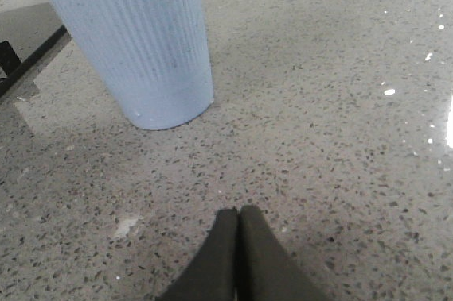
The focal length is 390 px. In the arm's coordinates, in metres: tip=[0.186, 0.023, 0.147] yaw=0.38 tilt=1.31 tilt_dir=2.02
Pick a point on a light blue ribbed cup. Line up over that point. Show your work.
Light blue ribbed cup: pixel (126, 3)
Spot straight below the gripper: (270, 297)
Error right in the picture ~ -0.039 m
Error up in the picture ~ 0.100 m
Picture right, in the arm's axes = (cos(yaw), sin(yaw)) = (cos(0.38), sin(0.38)) = (0.929, 0.371)
Picture up, in the arm's axes = (-sin(yaw), cos(yaw)) = (-0.371, 0.929)
Move = error right * picture right + error up * picture up = -0.039 * (0.929, 0.371) + 0.100 * (-0.371, 0.929) = (-0.073, 0.078) m
Goal = tip + move = (0.186, 0.023) + (-0.073, 0.078) = (0.113, 0.101) m
Distance to move = sqrt((-0.073)**2 + 0.078**2) = 0.107 m
Lined up before the move (within 0.02 m)? 0.107 >= 0.02, so no
